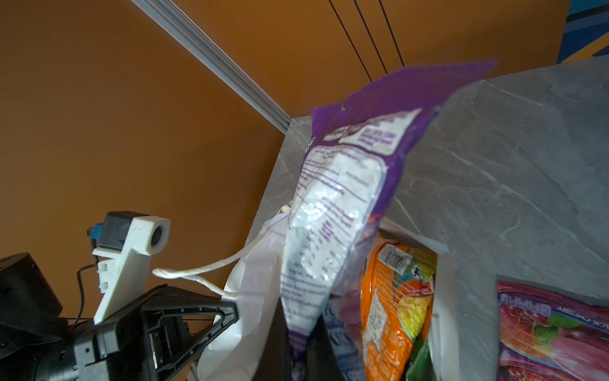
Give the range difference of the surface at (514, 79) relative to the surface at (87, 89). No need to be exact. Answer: -6 centimetres
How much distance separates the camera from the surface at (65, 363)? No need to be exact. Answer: 17 centimetres
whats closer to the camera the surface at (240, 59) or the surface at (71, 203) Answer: the surface at (71, 203)
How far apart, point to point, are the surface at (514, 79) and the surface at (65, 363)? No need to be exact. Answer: 66 centimetres
